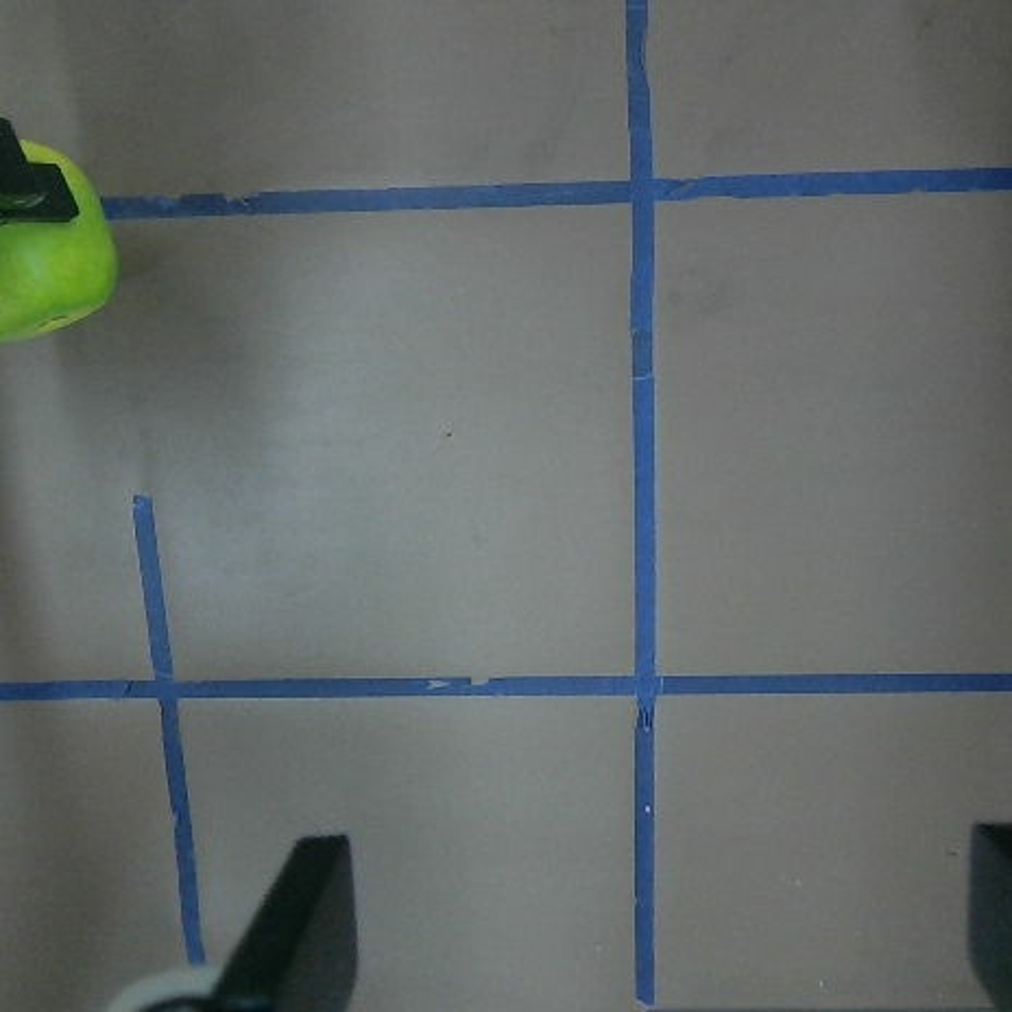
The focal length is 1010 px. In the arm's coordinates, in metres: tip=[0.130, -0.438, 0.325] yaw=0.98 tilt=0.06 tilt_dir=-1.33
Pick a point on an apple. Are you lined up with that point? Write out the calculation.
Apple: at (16, 280)
Spot straight below the gripper: (636, 499)
Offset right in the picture: about -0.244 m
Offset up in the picture: about 0.105 m
Picture right, in the arm's axes = (cos(yaw), sin(yaw)) = (cos(0.98), sin(0.98)) = (0.557, 0.830)
Picture up, in the arm's axes = (-sin(yaw), cos(yaw)) = (-0.830, 0.557)
Move = offset right * picture right + offset up * picture up = -0.244 * (0.557, 0.830) + 0.105 * (-0.830, 0.557) = (-0.223, -0.144) m
Target = tip + move = (0.130, -0.438) + (-0.223, -0.144) = (-0.093, -0.582) m
Length of the move = sqrt((-0.223)^2 + (-0.144)^2) = 0.265 m
Lined up (within 0.02 m)? 0.265 >= 0.02, so no
